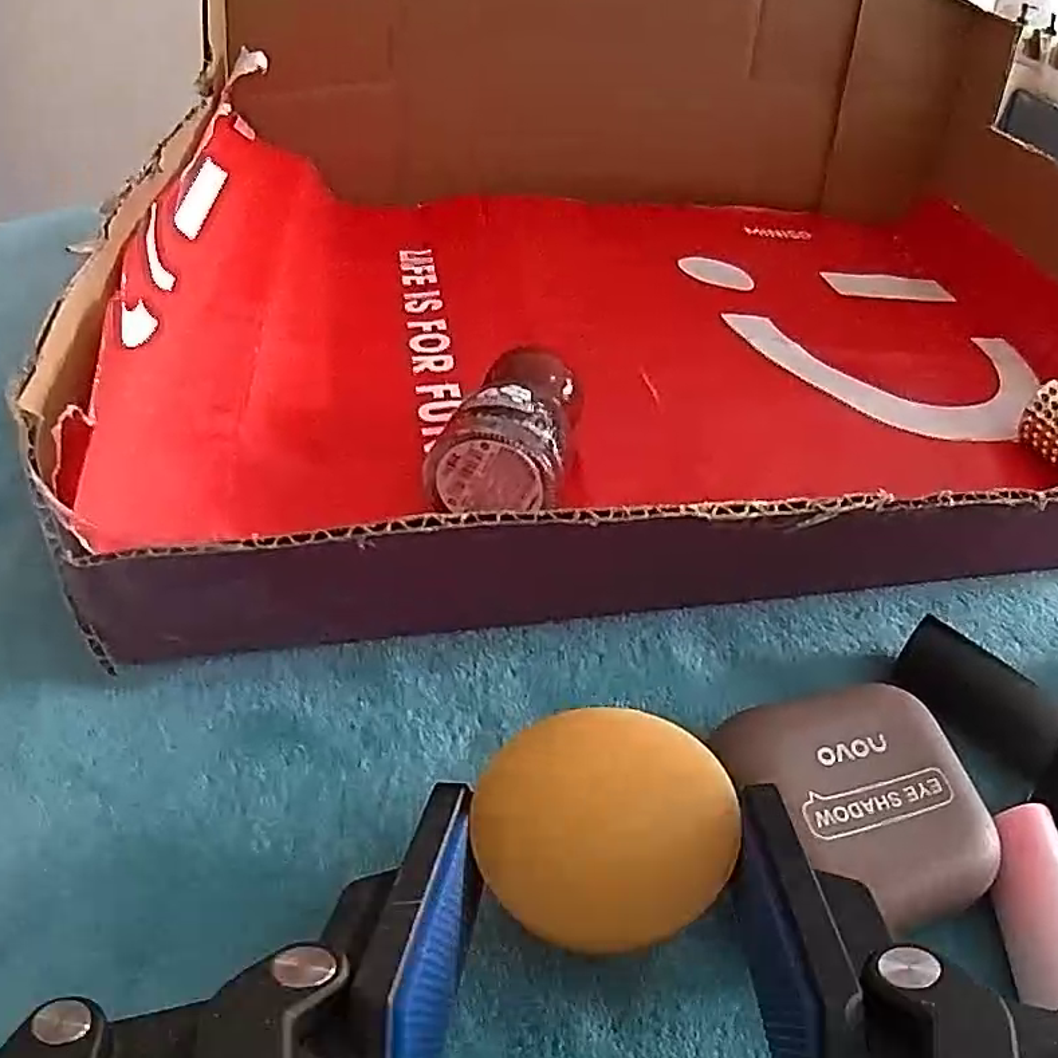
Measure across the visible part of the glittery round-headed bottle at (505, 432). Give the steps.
True size ≈ 2.7 cm
Opposite edges: (447, 422), (569, 443)
Apparent size = √((569 - 447)² + (443 - 422)²) = 124 px
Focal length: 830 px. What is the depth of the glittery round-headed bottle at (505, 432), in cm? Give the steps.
Depth = focal length · true size / apparent size = 830 · 2.7 / 124 = 18.1 cm
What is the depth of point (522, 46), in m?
0.29
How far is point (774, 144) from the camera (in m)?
0.35
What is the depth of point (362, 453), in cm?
20.4
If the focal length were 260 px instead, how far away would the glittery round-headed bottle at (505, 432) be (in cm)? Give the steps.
Depth = focal length · true size / apparent size = 260 · 2.7 / 124 = 5.7 cm
